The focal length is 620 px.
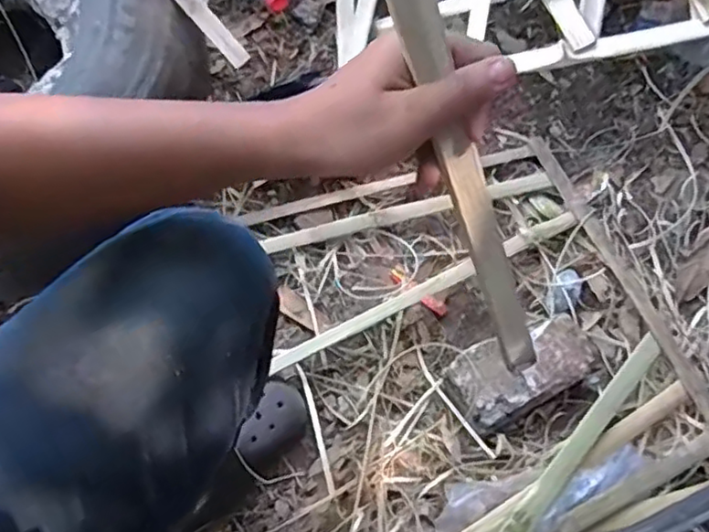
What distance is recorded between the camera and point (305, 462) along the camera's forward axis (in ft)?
2.537

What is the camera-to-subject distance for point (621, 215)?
86.5 cm

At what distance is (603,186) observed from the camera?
88.3 centimetres

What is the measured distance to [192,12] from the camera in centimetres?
76.4

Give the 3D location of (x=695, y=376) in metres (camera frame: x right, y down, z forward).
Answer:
(0.406, 0.131, 0.743)

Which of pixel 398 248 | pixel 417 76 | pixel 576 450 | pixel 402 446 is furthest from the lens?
pixel 398 248

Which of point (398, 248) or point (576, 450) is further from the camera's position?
point (398, 248)

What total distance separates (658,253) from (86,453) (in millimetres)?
740

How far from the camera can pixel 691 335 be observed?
0.759 meters

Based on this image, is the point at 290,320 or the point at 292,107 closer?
the point at 292,107

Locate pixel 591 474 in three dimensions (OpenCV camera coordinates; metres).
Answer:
(0.259, 0.228, 0.683)

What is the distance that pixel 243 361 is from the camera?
15.07 inches

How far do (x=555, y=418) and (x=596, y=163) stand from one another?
375 mm

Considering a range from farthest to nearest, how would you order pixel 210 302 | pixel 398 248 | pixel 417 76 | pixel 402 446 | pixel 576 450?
pixel 398 248 → pixel 402 446 → pixel 576 450 → pixel 210 302 → pixel 417 76

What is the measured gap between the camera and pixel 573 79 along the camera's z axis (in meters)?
0.955

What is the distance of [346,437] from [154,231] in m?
0.471

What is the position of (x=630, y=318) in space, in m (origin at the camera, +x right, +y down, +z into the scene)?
(0.355, 0.067, 0.803)

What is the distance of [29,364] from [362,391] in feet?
1.539

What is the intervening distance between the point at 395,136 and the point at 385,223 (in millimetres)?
546

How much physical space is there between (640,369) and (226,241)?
56.2cm

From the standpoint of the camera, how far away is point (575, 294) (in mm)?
810

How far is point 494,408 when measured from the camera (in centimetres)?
72.9
